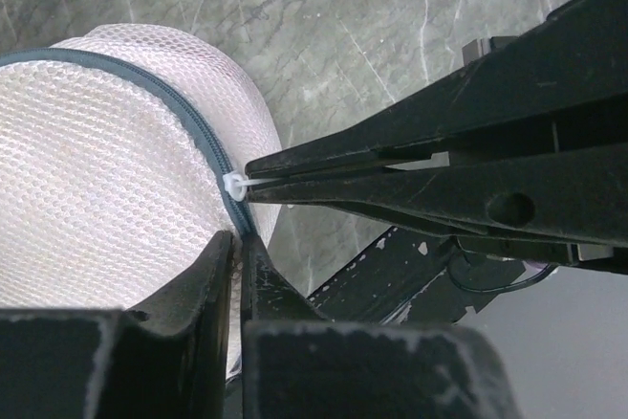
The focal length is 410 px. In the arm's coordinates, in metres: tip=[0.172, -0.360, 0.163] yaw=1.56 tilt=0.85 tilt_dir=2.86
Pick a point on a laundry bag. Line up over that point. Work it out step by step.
Laundry bag: pixel (88, 132)
Spot straight below the gripper: (187, 200)
Offset right in the picture: about -0.053 m
Offset up in the picture: about 0.038 m
Picture right, in the arm's axes = (cos(yaw), sin(yaw)) = (cos(1.56), sin(1.56)) = (0.011, 1.000)
Picture up, in the arm's axes = (-sin(yaw), cos(yaw)) = (-1.000, 0.011)
Move = offset right * picture right + offset up * picture up = -0.053 * (0.011, 1.000) + 0.038 * (-1.000, 0.011) = (-0.039, -0.053) m
New position = tip + move = (0.172, -0.360) + (-0.039, -0.053) = (0.133, -0.413) m
Length of the move = sqrt((-0.039)^2 + (-0.053)^2) = 0.066 m
Lined up already (within 0.02 m)? 0.066 >= 0.02, so no
